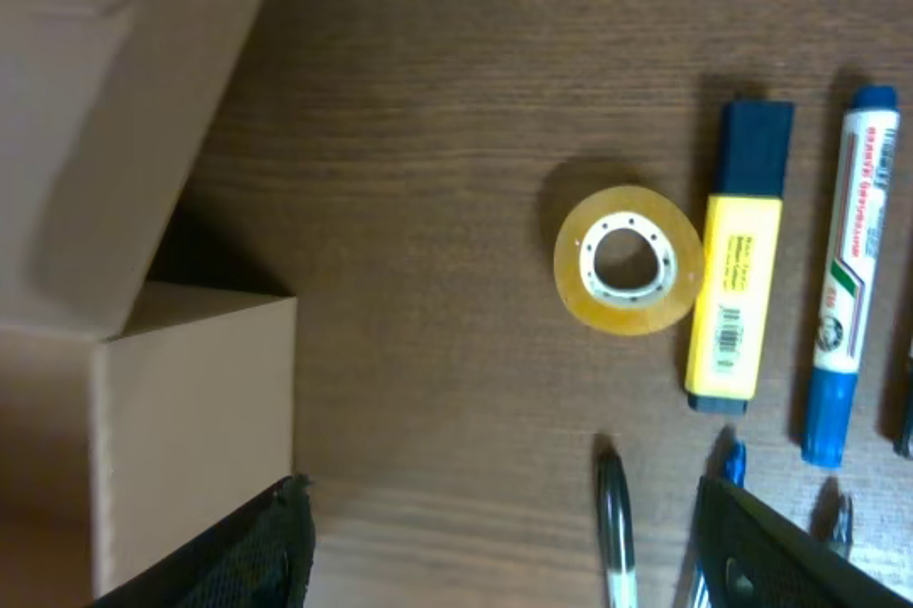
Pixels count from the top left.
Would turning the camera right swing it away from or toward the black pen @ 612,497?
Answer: Toward.
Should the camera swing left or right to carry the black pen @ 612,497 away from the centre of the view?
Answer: Left.
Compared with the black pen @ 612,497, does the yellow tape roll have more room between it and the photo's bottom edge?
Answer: Yes.
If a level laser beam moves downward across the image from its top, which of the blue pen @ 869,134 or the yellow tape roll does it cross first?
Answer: The blue pen.
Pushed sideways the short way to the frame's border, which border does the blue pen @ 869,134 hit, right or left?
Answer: Right.
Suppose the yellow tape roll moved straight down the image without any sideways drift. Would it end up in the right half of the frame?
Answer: Yes.
